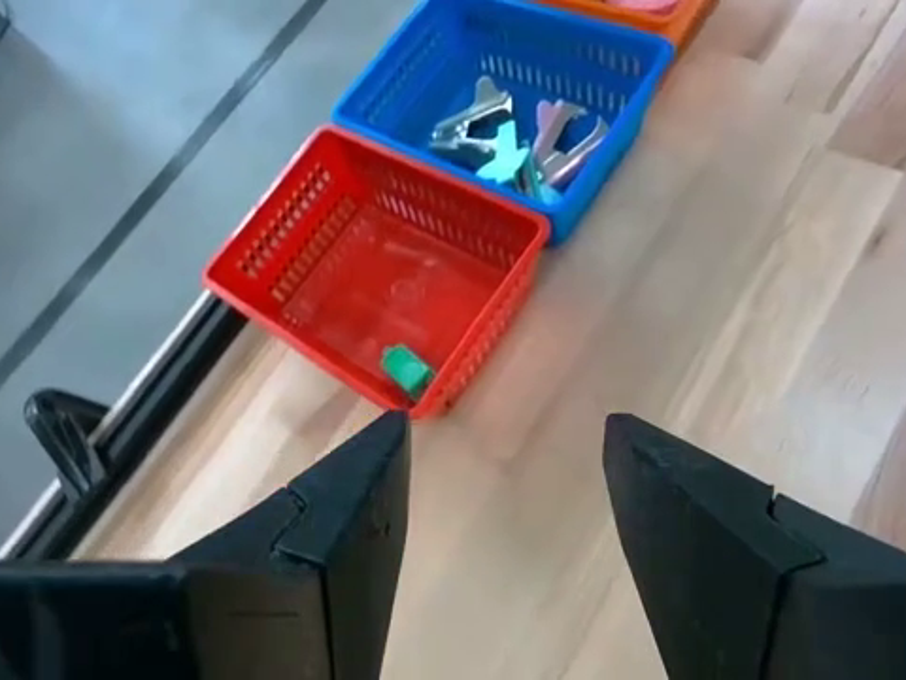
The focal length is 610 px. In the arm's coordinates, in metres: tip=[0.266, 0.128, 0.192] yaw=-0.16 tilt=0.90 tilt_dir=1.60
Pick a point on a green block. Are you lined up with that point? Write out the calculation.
Green block: at (404, 369)
Going straight down, the gripper lands at: (580, 597)
Error right in the image ≈ -0.075 m
Error up in the image ≈ 0.105 m
Image right, in the arm's axes = (cos(yaw), sin(yaw)) = (cos(-0.16), sin(-0.16)) = (0.987, -0.159)
Image up, in the arm's axes = (-sin(yaw), cos(yaw)) = (0.159, 0.987)
Move = error right × image right + error up × image up = -0.075 × (0.987, -0.159) + 0.105 × (0.159, 0.987) = (-0.057, 0.116) m
Goal = tip + move = (0.266, 0.128) + (-0.057, 0.116) = (0.209, 0.244) m
Length of the move = √((-0.057)² + 0.116²) = 0.129 m
Lined up (within 0.02 m)? 0.129 ≥ 0.02, so no
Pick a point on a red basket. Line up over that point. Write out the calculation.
Red basket: at (380, 291)
Going straight down, the gripper lands at: (580, 597)
Error right in the image ≈ -0.097 m
Error up in the image ≈ 0.166 m
Image right, in the arm's axes = (cos(yaw), sin(yaw)) = (cos(-0.16), sin(-0.16)) = (0.987, -0.159)
Image up, in the arm's axes = (-sin(yaw), cos(yaw)) = (0.159, 0.987)
Move = error right × image right + error up × image up = -0.097 × (0.987, -0.159) + 0.166 × (0.159, 0.987) = (-0.069, 0.179) m
Goal = tip + move = (0.266, 0.128) + (-0.069, 0.179) = (0.197, 0.307) m
Length of the move = √((-0.069)² + 0.179²) = 0.192 m
Lined up to begin with (within 0.02 m)? 0.192 ≥ 0.02, so no
